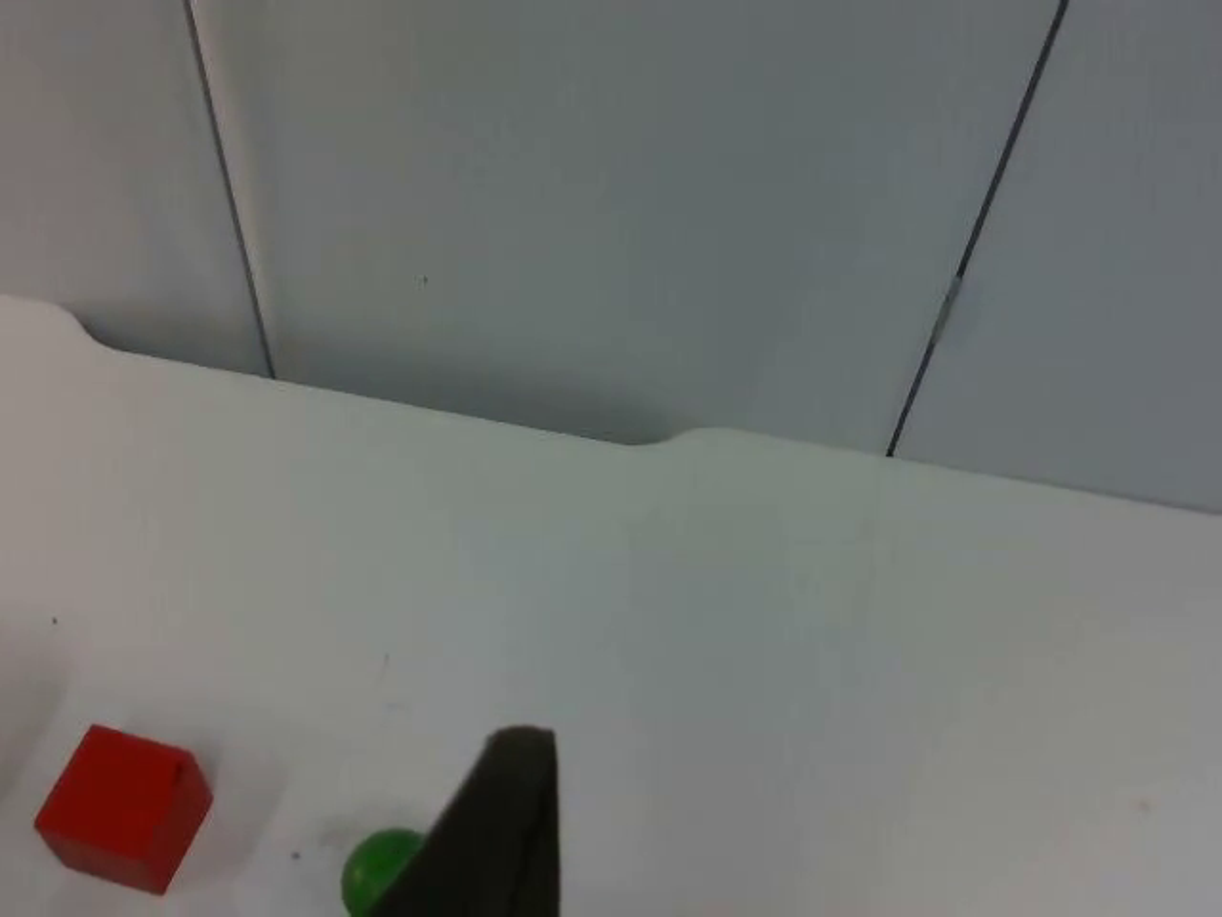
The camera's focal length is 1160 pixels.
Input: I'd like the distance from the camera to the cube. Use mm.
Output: 498mm
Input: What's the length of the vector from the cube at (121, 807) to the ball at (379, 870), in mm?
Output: 112mm
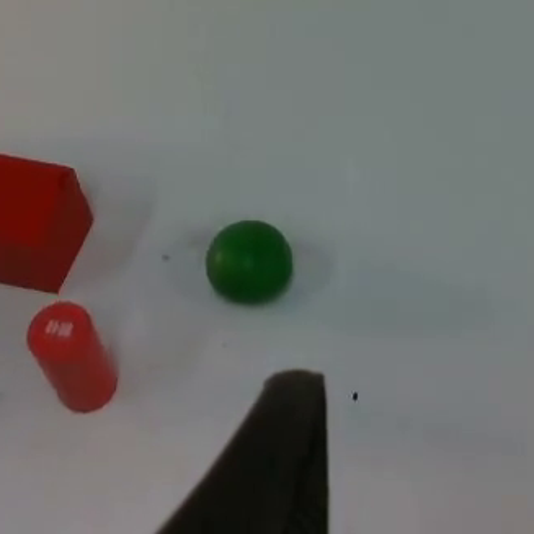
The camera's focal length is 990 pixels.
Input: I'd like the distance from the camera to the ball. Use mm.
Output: 500mm
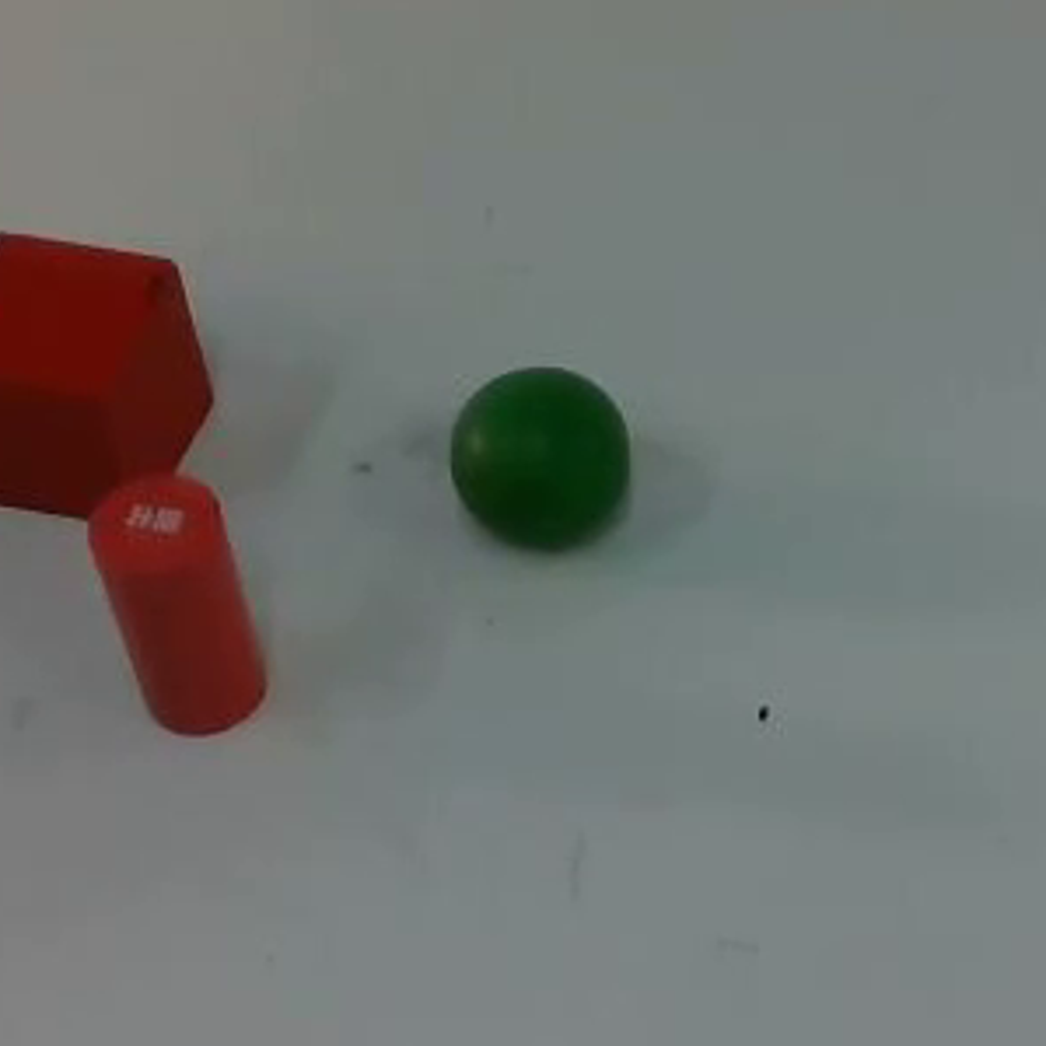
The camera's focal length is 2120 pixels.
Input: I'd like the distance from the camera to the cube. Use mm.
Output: 506mm
